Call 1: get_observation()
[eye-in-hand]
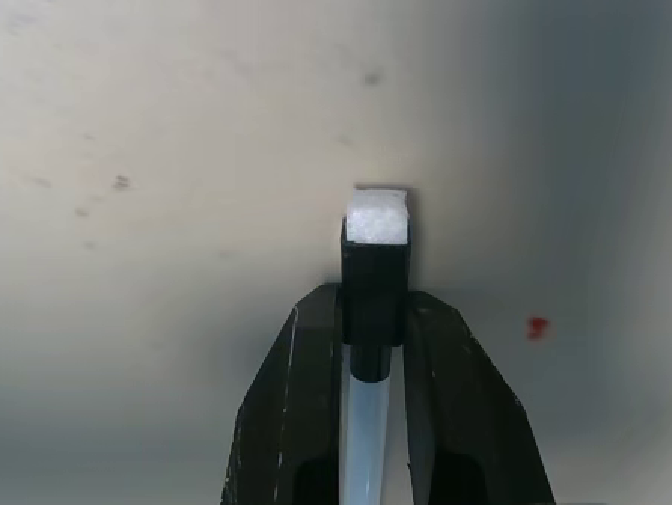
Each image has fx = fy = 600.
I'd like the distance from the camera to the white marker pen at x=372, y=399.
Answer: About 12.4cm
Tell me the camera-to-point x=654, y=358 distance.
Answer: About 12.1cm
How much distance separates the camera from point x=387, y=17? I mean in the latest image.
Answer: About 8.7cm
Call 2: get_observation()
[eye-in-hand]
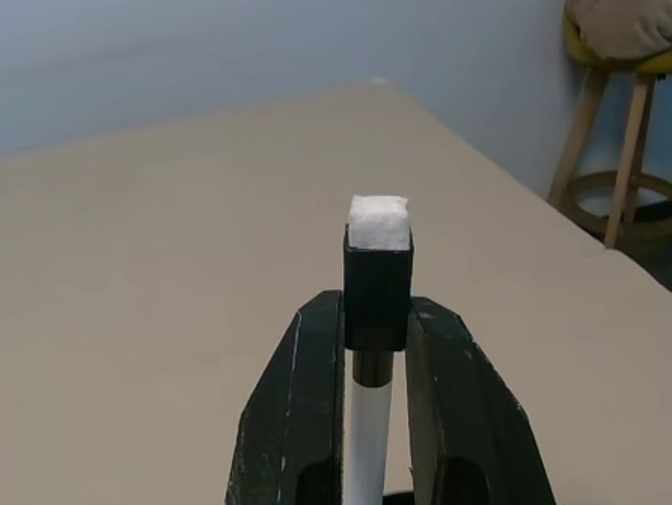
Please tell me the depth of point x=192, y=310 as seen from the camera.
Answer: About 50.1cm
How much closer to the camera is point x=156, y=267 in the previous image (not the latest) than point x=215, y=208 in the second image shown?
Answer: 55.4cm
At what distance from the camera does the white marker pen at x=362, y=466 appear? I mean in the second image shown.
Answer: About 14.0cm
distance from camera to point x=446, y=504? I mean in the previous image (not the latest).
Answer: About 8.6cm
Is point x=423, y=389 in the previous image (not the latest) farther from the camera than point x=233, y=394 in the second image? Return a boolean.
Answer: False
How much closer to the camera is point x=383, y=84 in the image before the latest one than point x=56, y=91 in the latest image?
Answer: 114.6cm
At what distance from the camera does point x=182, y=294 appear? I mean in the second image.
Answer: About 52.3cm
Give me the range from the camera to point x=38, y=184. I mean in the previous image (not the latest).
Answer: About 9.9cm
